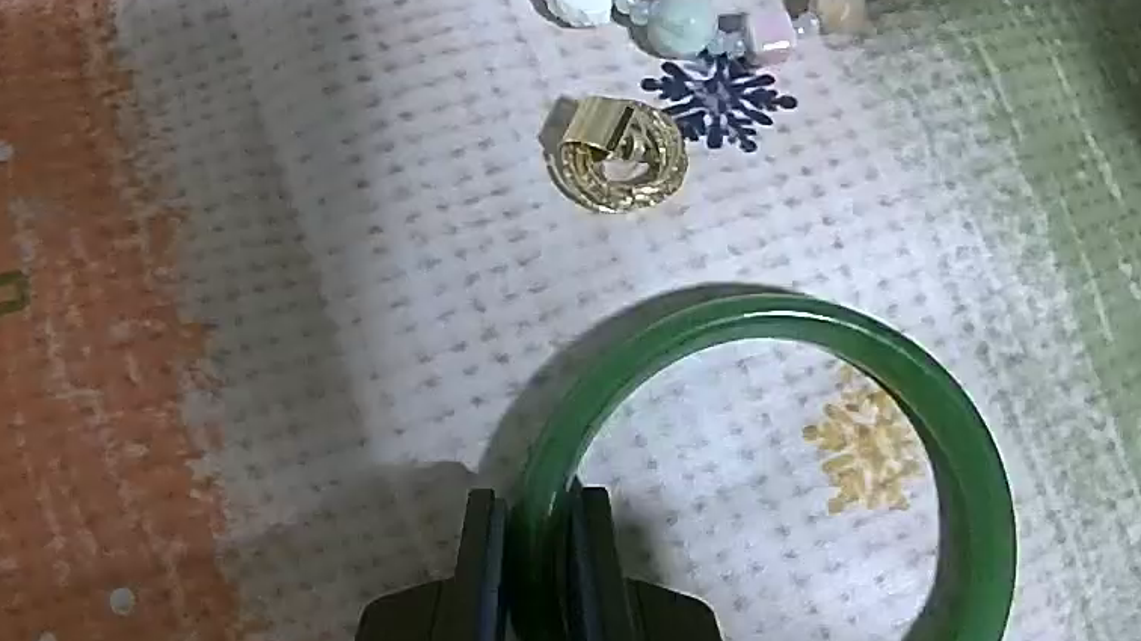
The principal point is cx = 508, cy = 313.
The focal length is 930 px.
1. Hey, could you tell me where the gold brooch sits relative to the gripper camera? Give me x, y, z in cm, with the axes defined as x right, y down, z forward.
[1.3, -2.0, 13.7]
